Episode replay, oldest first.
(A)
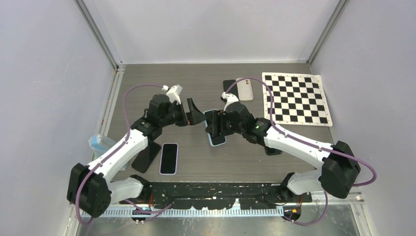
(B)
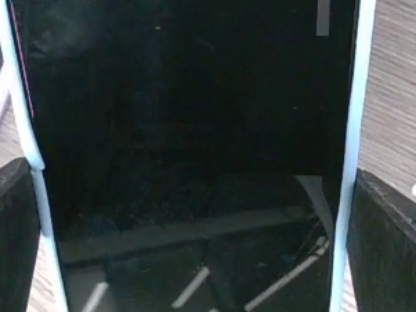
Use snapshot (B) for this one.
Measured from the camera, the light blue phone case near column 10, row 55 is 0.122 meters away.
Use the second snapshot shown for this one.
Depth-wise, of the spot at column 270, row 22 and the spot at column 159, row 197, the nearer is the spot at column 270, row 22.
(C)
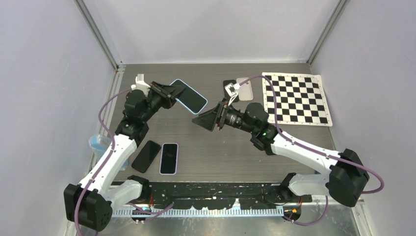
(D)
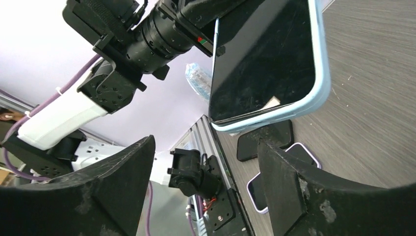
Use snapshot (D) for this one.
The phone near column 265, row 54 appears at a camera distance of 0.126 meters.
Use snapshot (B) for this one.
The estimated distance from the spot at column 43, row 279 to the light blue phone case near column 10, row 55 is 0.252 meters.
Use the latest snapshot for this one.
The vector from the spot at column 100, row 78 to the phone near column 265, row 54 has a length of 0.229 meters.
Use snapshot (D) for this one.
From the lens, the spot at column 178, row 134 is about 0.823 meters away.
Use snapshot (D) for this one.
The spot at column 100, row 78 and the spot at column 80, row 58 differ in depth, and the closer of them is the spot at column 100, row 78.
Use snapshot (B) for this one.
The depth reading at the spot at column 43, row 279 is 0.351 meters.
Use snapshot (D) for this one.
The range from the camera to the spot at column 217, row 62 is 0.156 meters.
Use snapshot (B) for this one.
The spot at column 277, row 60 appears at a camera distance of 0.121 meters.
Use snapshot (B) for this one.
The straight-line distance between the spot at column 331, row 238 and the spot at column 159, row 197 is 0.042 meters.
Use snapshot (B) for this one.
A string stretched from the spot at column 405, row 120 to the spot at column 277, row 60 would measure 0.157 meters.
